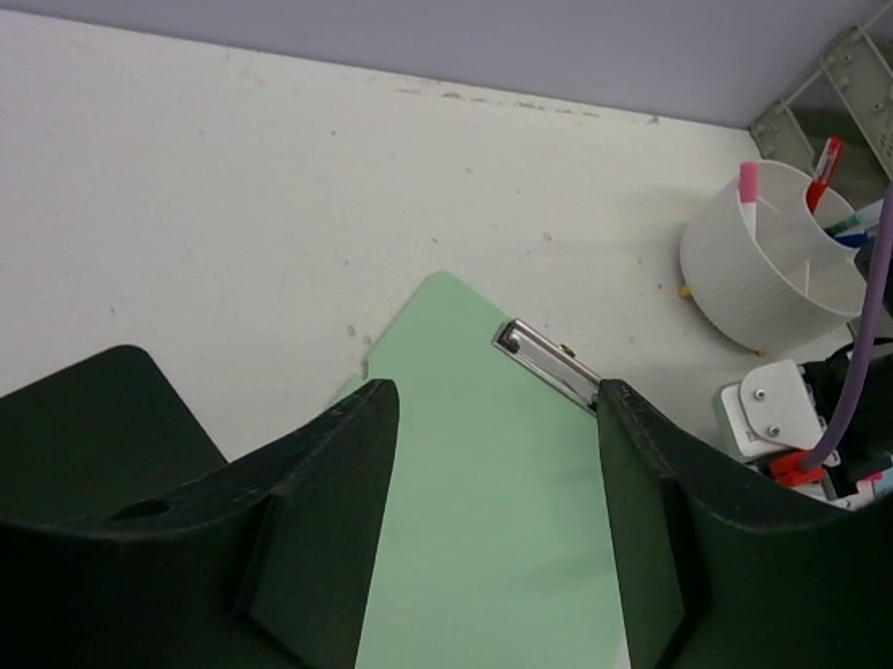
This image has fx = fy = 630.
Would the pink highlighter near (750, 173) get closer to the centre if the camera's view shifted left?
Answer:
no
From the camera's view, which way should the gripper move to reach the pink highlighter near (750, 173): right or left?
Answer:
right
